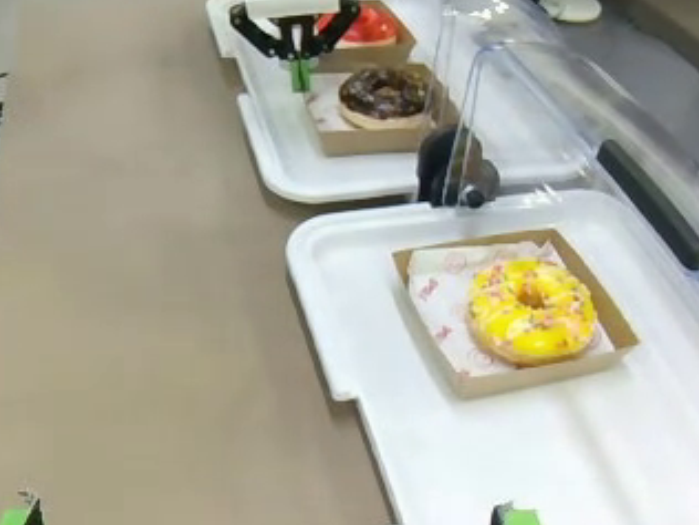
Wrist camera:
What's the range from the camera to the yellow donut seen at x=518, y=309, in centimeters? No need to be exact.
55

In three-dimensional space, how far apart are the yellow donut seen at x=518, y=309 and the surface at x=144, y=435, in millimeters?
269

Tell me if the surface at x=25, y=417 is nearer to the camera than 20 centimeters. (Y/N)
N

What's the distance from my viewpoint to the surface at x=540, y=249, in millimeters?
621

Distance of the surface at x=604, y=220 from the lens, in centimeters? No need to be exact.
68

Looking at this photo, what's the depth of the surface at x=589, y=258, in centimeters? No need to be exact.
65

